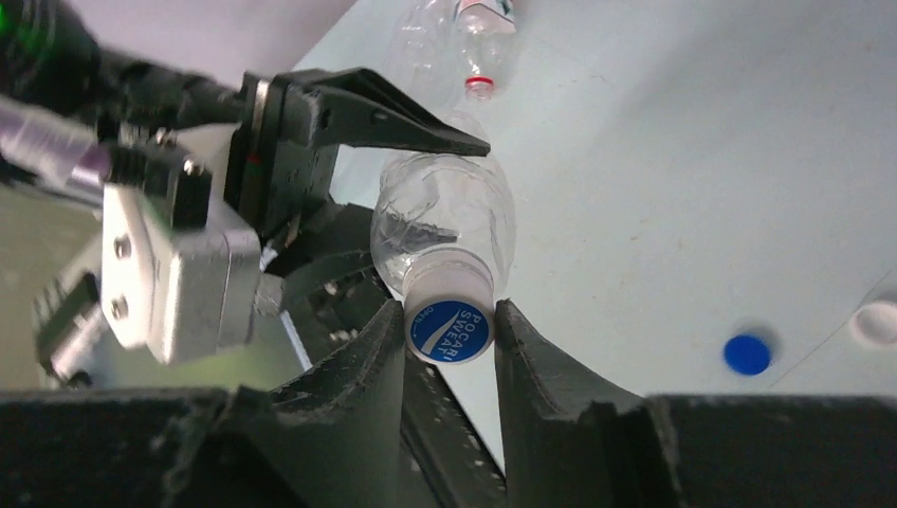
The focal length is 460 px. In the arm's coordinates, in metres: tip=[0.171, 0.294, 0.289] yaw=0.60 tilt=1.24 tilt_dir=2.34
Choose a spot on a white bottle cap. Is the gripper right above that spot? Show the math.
White bottle cap: pixel (450, 295)
Spot straight below the gripper: (450, 309)
Error right in the image ≈ 0.009 m
Error up in the image ≈ 0.000 m
Image right, in the arm's axes = (cos(yaw), sin(yaw)) = (cos(0.60), sin(0.60)) = (0.825, 0.565)
Image up, in the arm's axes = (-sin(yaw), cos(yaw)) = (-0.565, 0.825)
Move = error right · image right + error up · image up = 0.009 · (0.825, 0.565) + 0.000 · (-0.565, 0.825) = (0.007, 0.005) m
New position = tip + move = (0.171, 0.294) + (0.007, 0.005) = (0.178, 0.299) m
Distance to move = √(0.007² + 0.005²) = 0.009 m
Lined up (within 0.02 m)? 0.009 < 0.02, so yes
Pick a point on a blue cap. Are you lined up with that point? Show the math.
Blue cap: pixel (746, 351)
Spot straight below the gripper: (450, 309)
Error right in the image ≈ 0.109 m
Error up in the image ≈ 0.007 m (measured in the arm's xy plane; from this camera angle, the point appears below the landing spot)
Image right, in the arm's axes = (cos(yaw), sin(yaw)) = (cos(0.60), sin(0.60)) = (0.825, 0.565)
Image up, in the arm's axes = (-sin(yaw), cos(yaw)) = (-0.565, 0.825)
Move = error right · image right + error up · image up = 0.109 · (0.825, 0.565) + 0.007 · (-0.565, 0.825) = (0.086, 0.067) m
New position = tip + move = (0.171, 0.294) + (0.086, 0.067) = (0.257, 0.361) m
Distance to move = √(0.086² + 0.067²) = 0.109 m
Lined up (within 0.02 m)? 0.109 ≥ 0.02, so no
